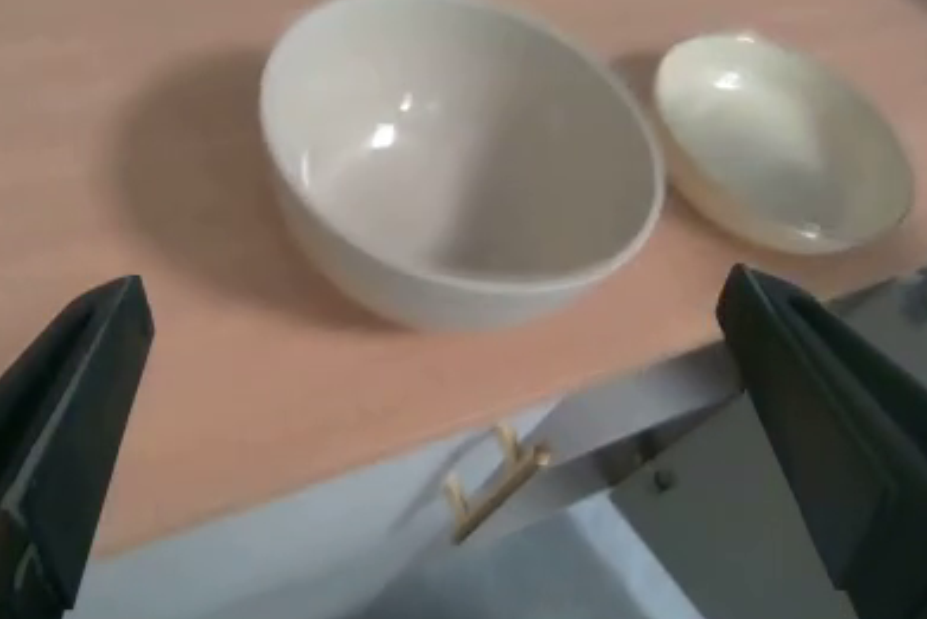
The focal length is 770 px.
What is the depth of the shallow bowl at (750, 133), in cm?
34.6
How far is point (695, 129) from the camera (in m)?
0.364
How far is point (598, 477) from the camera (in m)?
1.016
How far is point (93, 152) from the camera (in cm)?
26.6
